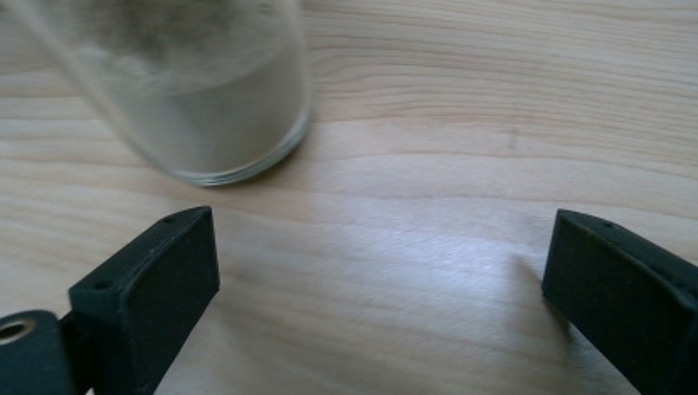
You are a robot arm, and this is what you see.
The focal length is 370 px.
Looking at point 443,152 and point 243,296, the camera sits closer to point 243,296.
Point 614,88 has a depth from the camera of 15.2 cm.
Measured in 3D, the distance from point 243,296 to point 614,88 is 16.9 cm.
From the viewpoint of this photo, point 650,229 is 12.3 cm away.
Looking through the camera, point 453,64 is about 16.4 cm away.
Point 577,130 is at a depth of 14.3 cm.
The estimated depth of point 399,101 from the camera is 15.5 cm.
